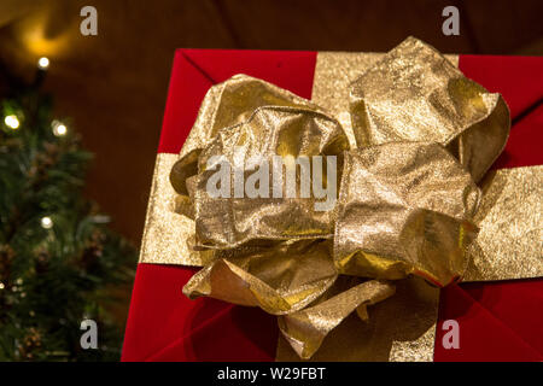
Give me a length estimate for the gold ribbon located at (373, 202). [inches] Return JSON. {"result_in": 6.7}
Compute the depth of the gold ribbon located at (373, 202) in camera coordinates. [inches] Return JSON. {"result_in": 17.5}
